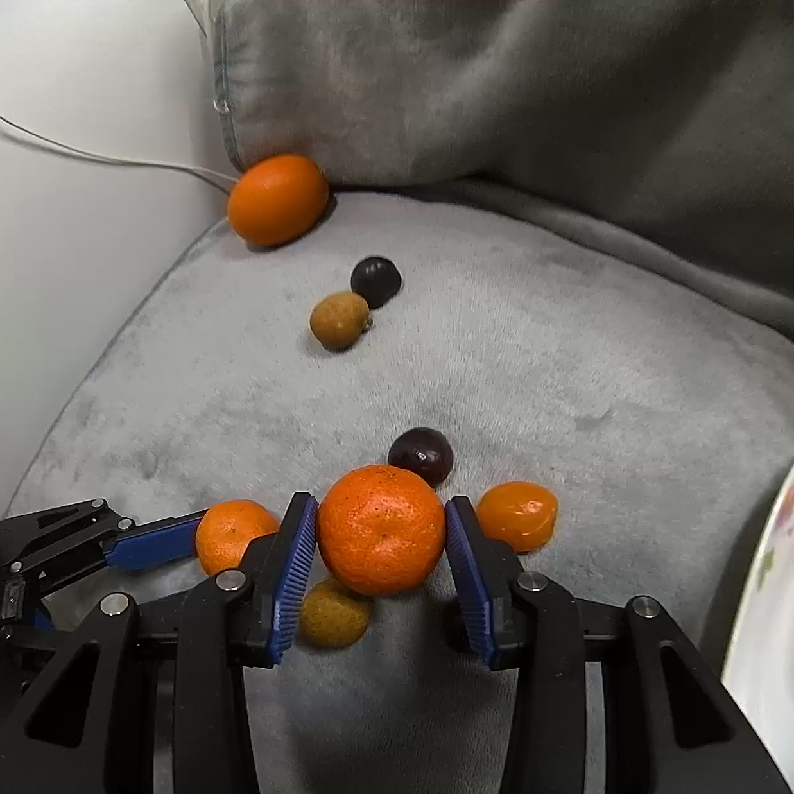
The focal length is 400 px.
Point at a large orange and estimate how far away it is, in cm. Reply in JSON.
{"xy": [277, 199], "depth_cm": 23.3}
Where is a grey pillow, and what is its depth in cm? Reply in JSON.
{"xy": [502, 83], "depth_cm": 12.9}
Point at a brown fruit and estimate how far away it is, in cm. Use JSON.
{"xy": [335, 613], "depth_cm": 11.8}
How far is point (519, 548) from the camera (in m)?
0.119
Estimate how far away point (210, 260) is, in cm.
29.0
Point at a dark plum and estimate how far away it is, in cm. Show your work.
Pixel: (376, 280)
Edges: (358, 262), (393, 297)
Size in pixels = sqrt((393 - 358)**2 + (297 - 262)**2) = 49 px
True size ~ 2.6 cm
Depth = focal length * true size / size in pixels = 400 * 2.6 / 49 = 21.2 cm
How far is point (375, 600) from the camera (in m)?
0.133
